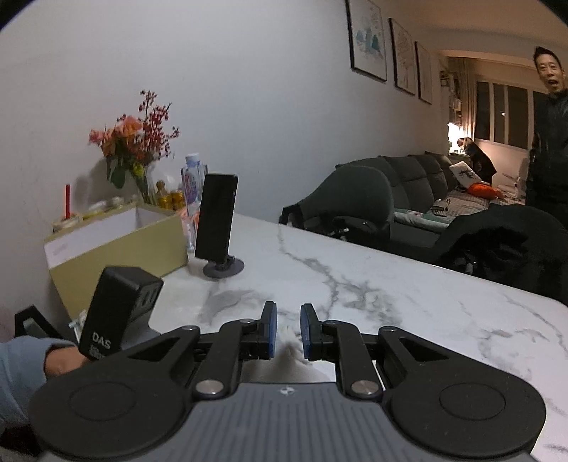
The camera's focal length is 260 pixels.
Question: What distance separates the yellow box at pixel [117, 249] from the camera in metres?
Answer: 0.41 m.

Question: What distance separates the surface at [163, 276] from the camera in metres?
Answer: 0.52 m.

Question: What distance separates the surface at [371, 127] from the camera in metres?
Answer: 1.72 m.

